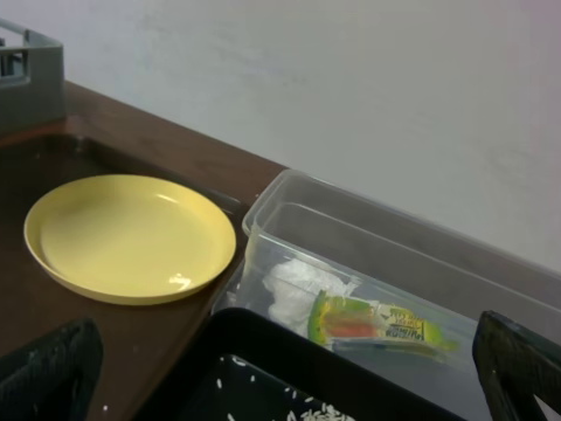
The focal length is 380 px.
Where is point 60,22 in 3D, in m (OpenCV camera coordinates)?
(-0.374, -0.318, 0.635)

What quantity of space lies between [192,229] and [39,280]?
144 millimetres

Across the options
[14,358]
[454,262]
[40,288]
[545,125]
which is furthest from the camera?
[545,125]

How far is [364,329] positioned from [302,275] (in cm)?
6.9

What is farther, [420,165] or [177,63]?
[177,63]

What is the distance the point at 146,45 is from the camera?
0.609 m

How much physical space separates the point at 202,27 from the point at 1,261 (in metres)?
0.435

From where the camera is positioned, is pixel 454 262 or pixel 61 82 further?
pixel 61 82

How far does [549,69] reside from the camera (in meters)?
0.477

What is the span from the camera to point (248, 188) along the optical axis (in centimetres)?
52.5

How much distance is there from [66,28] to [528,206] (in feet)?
2.599

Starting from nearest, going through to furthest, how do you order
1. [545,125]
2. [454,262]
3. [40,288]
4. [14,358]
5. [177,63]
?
[14,358]
[40,288]
[454,262]
[545,125]
[177,63]

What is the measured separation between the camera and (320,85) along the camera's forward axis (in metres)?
0.562

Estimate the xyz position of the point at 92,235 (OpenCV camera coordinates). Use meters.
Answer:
(-0.174, 0.023, 0.349)

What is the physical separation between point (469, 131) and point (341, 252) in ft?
0.970

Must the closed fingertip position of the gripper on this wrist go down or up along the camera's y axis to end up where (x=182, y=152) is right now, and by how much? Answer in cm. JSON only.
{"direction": "up", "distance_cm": 12.0}

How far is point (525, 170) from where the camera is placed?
53.3cm

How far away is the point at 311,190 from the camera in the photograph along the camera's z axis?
361 millimetres

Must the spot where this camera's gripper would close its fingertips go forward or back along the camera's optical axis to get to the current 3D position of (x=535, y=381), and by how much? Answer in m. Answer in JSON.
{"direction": "back", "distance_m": 0.026}

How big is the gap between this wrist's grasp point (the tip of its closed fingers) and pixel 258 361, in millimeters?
204

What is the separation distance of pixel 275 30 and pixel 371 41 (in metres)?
0.138

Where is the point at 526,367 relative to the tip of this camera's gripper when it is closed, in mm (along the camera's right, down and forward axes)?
(48, -4, -22)

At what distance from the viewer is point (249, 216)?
0.277 m

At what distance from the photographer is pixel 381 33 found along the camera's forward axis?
1.682ft

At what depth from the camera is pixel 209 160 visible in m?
0.566

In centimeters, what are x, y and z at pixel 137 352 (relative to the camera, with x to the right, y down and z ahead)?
(-10.1, 10.0, 26.6)

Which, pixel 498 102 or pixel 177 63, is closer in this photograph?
pixel 498 102
